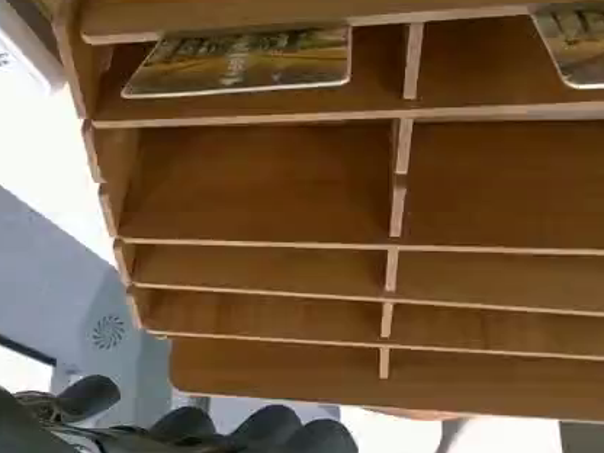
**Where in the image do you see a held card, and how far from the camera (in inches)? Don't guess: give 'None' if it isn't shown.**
None

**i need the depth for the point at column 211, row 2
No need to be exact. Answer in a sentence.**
I'd estimate 7 inches.

